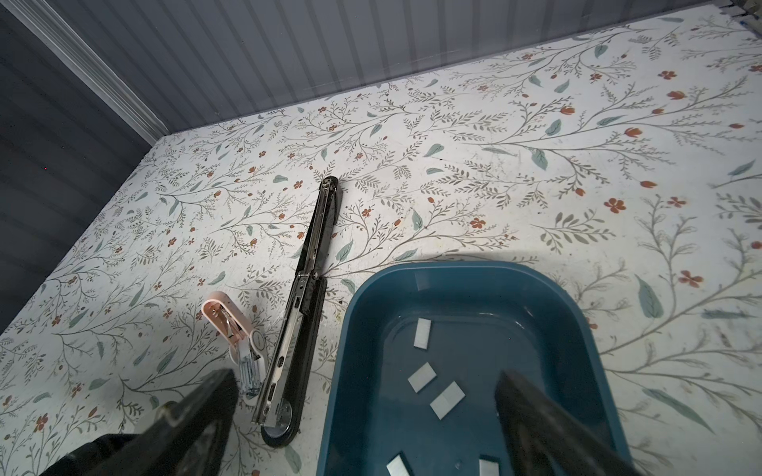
| the small pink stapler @ (244, 339) left-right relation to gripper | left |
| remaining stroke from the gripper tips to the blue tray @ (506, 321) | 4 in |
| the blue tray @ (506, 321) left/right of gripper | right |
